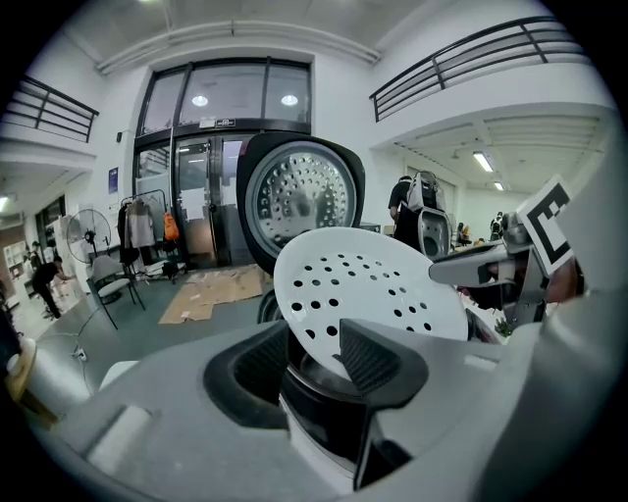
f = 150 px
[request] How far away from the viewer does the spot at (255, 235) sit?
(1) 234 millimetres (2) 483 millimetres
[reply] (1) 234 millimetres
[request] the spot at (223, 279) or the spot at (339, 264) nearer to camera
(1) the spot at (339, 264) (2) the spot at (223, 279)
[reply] (1) the spot at (339, 264)
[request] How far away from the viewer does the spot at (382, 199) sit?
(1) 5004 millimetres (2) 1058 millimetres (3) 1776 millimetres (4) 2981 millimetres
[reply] (4) 2981 millimetres
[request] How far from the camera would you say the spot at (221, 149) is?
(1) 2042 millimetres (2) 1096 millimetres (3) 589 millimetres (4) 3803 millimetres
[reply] (1) 2042 millimetres
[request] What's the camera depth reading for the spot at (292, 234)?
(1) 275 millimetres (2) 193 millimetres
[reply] (1) 275 millimetres
